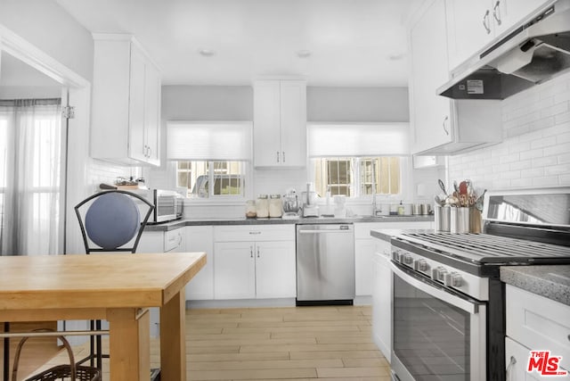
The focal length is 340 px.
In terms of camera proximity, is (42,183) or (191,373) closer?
(191,373)

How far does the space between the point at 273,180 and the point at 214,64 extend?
152 centimetres

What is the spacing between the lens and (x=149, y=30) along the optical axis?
3.02m

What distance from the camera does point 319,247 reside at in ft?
11.6

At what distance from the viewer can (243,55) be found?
3.53 metres

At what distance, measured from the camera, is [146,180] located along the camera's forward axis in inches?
164

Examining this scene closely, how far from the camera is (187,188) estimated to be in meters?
4.32

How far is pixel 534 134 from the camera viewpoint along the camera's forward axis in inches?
67.1

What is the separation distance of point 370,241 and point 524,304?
2.68 meters

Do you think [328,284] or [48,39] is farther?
[328,284]

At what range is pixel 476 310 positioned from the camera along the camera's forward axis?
111 centimetres

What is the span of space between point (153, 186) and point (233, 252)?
4.89 feet

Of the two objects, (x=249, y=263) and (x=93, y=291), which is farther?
(x=249, y=263)

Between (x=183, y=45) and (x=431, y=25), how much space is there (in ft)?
7.28

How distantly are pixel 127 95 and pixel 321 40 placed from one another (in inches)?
73.3

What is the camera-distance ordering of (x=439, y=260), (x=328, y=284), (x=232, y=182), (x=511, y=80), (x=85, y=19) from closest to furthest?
(x=439, y=260) < (x=511, y=80) < (x=85, y=19) < (x=328, y=284) < (x=232, y=182)

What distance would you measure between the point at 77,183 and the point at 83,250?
580mm

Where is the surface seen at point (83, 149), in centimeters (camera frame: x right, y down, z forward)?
(-172, -35, 290)

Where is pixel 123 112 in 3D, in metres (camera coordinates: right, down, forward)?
(-1.46, -0.70, 3.06)

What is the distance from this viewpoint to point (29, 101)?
3.92m

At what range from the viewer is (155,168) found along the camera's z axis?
14.0ft

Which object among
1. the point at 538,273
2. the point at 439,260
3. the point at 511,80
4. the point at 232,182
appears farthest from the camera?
the point at 232,182

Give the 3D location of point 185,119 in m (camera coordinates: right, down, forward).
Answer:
(-1.26, -0.91, 4.32)
